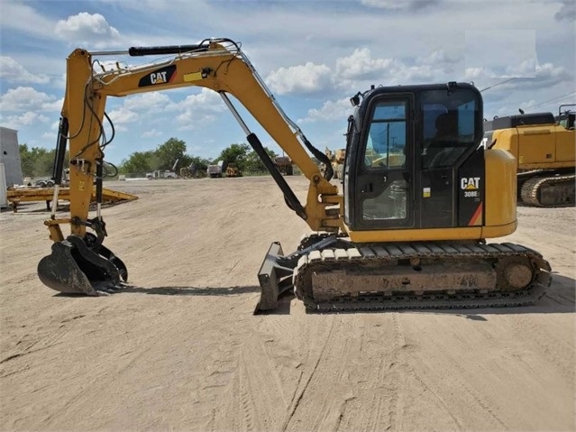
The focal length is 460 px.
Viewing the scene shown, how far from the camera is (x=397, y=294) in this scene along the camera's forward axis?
5816 millimetres

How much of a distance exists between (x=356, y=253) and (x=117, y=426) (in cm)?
335

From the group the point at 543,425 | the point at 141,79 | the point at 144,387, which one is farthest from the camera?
the point at 141,79

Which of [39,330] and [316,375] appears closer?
[316,375]

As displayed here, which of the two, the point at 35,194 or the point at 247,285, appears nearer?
the point at 247,285

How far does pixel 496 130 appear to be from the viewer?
1711 cm

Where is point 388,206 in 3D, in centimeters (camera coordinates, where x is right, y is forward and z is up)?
(129, 590, 12)

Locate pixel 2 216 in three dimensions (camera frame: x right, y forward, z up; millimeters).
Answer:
(-11249, 17984, -35)

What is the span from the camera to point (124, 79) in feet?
23.1

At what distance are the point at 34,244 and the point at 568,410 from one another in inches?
475

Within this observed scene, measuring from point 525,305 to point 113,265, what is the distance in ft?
19.6

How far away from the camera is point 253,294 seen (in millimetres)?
6699

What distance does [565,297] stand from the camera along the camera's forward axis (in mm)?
5934

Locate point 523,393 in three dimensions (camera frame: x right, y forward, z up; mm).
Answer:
(1849, 3590, -1395)

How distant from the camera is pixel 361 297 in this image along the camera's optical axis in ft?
19.1

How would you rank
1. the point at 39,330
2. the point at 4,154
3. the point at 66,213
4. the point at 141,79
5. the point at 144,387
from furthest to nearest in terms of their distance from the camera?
the point at 4,154, the point at 66,213, the point at 141,79, the point at 39,330, the point at 144,387

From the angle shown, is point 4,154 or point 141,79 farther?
point 4,154

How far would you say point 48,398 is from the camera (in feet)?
12.6

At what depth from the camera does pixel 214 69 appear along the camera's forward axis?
6.89m

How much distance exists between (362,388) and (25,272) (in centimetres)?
748

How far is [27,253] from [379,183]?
881cm

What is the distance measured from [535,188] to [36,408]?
51.9 feet

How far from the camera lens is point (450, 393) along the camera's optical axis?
3623mm
